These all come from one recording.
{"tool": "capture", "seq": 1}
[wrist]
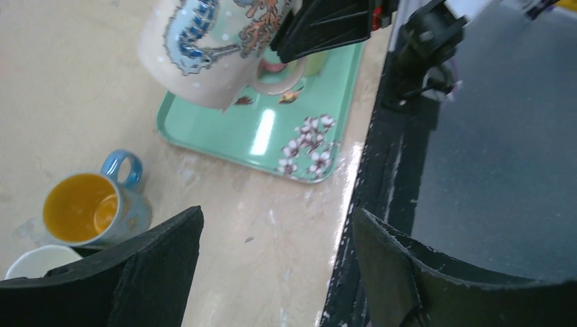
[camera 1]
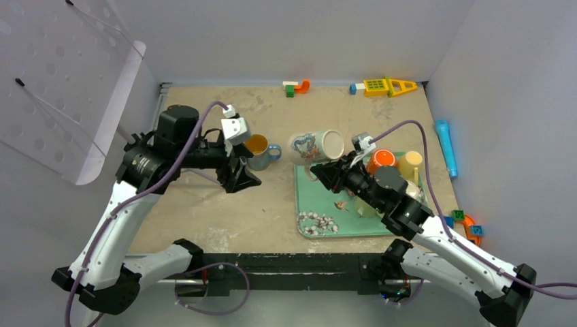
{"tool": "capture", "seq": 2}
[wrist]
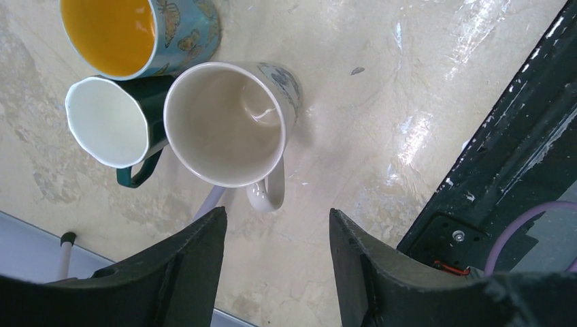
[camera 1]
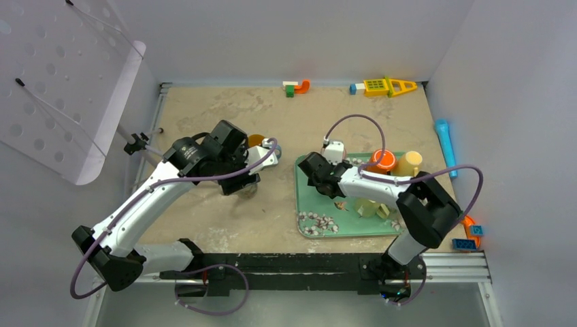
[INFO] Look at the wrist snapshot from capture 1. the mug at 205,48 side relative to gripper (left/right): left
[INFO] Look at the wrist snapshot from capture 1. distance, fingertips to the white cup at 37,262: 33.4 centimetres
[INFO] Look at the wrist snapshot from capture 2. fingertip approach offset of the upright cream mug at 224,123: 13.3 centimetres
